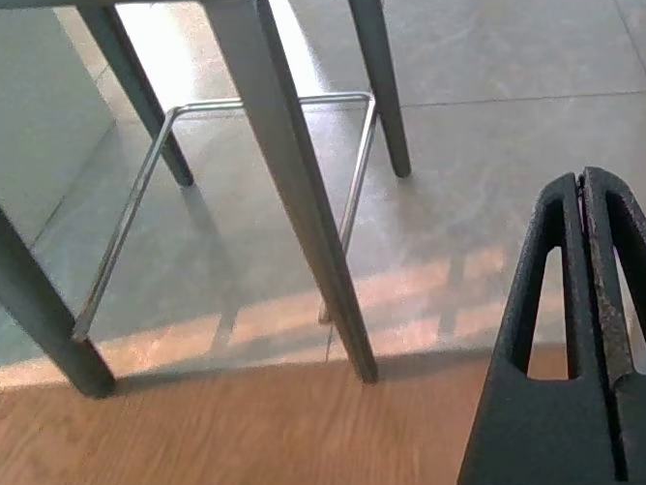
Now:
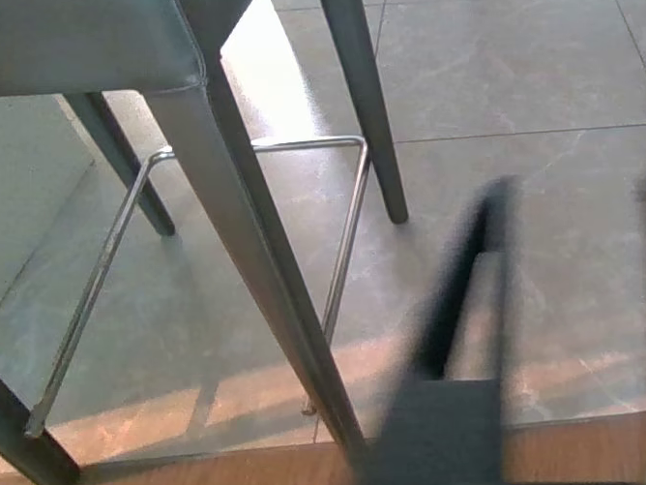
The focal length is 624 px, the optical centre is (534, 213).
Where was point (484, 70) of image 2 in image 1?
[481, 43]
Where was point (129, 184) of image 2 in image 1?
[154, 133]
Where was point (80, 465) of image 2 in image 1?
[115, 377]
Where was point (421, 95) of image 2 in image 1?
[422, 65]
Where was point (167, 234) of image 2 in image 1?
[187, 184]
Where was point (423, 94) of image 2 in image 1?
[424, 64]
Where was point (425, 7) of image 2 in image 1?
out of view
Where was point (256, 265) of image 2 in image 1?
[288, 168]
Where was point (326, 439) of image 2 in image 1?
[338, 356]
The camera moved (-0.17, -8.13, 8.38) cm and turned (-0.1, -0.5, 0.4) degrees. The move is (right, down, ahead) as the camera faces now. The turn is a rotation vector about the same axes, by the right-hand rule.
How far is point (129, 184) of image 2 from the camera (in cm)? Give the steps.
In image 1: (154, 133)
Lens distortion: small
Without the rotation = (154, 133) rotated by (0.1, 0.5, -0.4) degrees = (161, 135)
Parallax in y = 135 − 184 = -49 px
Pixels from centre = 135 − 213 = -78 px
Depth = (focal length × move down − pixels from centre × move ahead) / parallax = (624 × (-8.13) − (-78) × 8.38) / (-49) = (-5073.12 − (-653.64)) / (-49) = -4419.48 / (-49) = 90.2 cm
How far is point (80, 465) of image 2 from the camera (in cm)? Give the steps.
In image 1: (115, 377)
Lens distortion: too large to triangulate
Depth ≈ 73.7 cm
